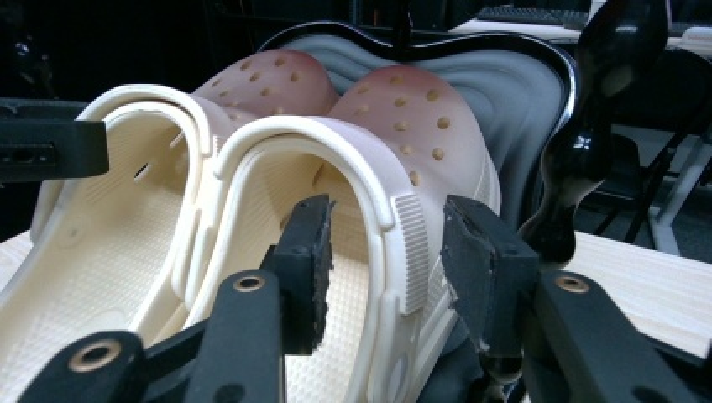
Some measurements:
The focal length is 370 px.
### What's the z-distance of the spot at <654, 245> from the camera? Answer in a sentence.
The scene depth at the spot at <654, 245> is 1.458 m.

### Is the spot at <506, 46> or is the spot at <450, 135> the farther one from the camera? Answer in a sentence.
As for the spot at <506, 46> and the spot at <450, 135>, the farther away is the spot at <506, 46>.

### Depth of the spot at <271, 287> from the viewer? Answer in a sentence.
The spot at <271, 287> has a depth from the camera of 0.069 m.

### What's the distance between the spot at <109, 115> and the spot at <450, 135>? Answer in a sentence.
The spot at <109, 115> and the spot at <450, 135> are 0.164 m apart.

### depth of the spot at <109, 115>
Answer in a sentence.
From where the picture was taken, the spot at <109, 115> is about 0.170 m away.

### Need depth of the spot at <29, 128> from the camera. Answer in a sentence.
Judging by eye, the spot at <29, 128> is 0.136 m from the camera.

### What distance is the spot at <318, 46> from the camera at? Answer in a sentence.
The range from the camera to the spot at <318, 46> is 0.340 m.

